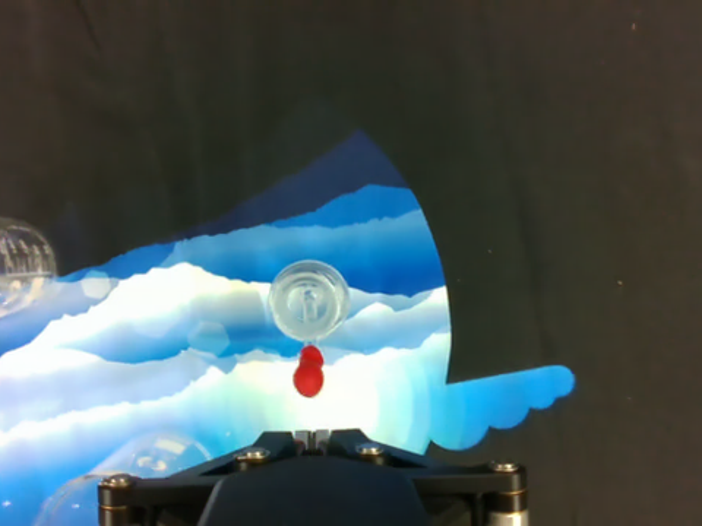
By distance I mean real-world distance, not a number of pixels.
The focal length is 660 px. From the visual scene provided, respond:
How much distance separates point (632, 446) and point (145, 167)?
35.6 centimetres

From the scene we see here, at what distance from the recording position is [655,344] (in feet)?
1.388

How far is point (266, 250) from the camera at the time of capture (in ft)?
1.387

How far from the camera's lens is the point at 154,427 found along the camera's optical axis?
424mm

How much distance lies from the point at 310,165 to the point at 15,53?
204 millimetres

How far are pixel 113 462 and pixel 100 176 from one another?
18.7cm

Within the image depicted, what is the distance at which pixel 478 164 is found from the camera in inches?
16.59

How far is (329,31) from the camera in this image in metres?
0.419

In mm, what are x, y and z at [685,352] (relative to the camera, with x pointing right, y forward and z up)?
(207, 423, -56)

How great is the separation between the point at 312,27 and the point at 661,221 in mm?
249

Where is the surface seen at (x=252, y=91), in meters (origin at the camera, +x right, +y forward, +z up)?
(-0.063, 0.420, 0.110)

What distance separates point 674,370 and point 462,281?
0.465 feet

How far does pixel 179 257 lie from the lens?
16.64 inches

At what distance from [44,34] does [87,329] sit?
0.630 ft

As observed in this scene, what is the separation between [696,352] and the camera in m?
0.423

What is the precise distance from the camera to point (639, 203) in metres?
0.422

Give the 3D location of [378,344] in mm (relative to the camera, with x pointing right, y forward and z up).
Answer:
(17, 423, -52)

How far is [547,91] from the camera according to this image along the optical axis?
420 millimetres
